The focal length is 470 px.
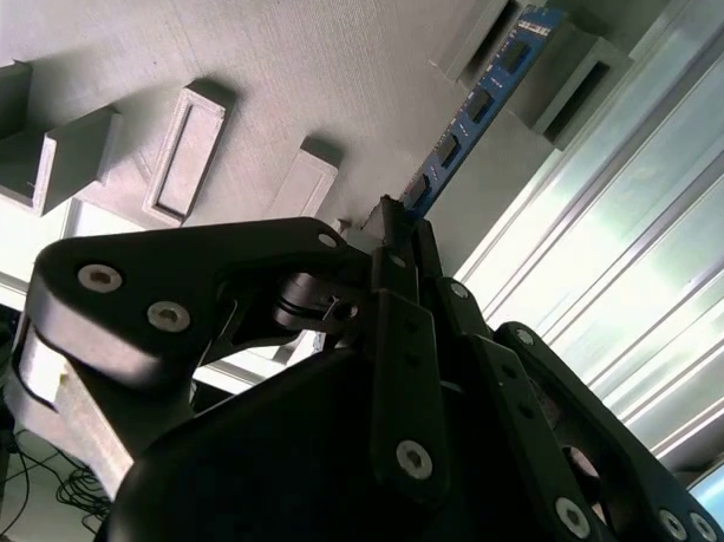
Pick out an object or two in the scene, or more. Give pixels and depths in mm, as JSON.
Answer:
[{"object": "grey holder plate", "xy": [284, 56], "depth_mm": 171}]

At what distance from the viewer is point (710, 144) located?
190mm

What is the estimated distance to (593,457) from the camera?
0.095 meters

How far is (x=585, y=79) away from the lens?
156 millimetres

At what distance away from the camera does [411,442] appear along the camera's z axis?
67 mm

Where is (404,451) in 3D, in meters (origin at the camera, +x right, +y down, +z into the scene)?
(0.006, 0.025, 0.065)

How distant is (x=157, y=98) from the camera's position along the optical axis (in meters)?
0.181

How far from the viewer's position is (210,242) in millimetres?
92

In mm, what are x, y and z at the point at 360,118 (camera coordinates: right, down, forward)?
(0, -60, 183)

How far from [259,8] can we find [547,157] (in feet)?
0.407

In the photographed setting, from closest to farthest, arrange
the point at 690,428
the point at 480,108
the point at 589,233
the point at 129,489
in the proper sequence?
the point at 129,489 < the point at 480,108 < the point at 589,233 < the point at 690,428

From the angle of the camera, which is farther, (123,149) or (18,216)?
(18,216)

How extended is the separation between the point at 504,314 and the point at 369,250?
13.6cm

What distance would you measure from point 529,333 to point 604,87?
9.0 cm

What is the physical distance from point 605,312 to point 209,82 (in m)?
0.214

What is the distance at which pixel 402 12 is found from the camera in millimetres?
163

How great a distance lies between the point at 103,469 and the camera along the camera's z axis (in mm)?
66

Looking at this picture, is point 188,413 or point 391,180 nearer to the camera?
point 188,413
